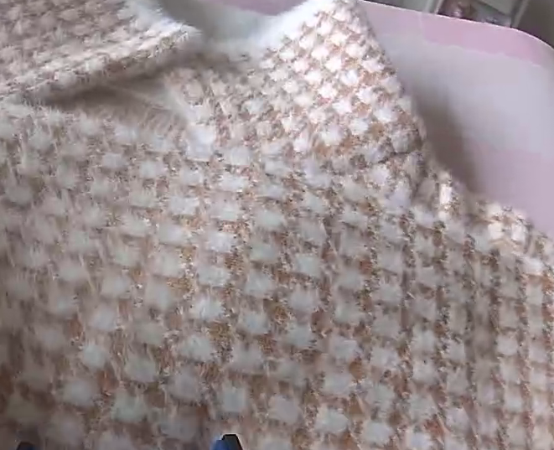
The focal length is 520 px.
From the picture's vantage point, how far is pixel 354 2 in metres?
0.248

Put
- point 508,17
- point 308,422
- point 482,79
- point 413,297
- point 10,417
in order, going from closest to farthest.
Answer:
point 10,417, point 308,422, point 413,297, point 482,79, point 508,17

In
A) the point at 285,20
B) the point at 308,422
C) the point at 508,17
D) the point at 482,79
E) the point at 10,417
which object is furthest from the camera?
the point at 508,17

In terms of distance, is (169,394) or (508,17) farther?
(508,17)

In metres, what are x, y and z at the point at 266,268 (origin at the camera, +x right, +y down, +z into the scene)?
(-0.003, 0.012, 0.148)

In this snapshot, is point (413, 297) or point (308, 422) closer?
point (308, 422)

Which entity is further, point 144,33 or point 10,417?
point 144,33

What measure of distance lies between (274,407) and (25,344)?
2.60 inches

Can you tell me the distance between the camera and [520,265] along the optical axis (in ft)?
0.611

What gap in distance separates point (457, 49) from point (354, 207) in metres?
0.231

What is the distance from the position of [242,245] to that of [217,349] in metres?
0.034

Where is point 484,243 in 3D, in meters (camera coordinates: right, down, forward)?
(0.079, 0.003, 0.185)

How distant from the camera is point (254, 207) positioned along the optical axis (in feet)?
0.529

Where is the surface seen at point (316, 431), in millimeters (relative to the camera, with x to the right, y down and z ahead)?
(12, 51, 124)

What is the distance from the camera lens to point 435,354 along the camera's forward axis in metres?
0.149

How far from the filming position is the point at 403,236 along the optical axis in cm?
16.7

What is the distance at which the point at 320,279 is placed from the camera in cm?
15.0

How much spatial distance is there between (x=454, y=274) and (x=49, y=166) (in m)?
0.137

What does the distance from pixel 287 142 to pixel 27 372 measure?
5.36 inches

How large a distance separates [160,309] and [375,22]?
0.295 meters

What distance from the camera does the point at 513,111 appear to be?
289 millimetres

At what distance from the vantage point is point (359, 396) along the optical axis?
133 millimetres

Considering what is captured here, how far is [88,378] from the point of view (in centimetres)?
11.7
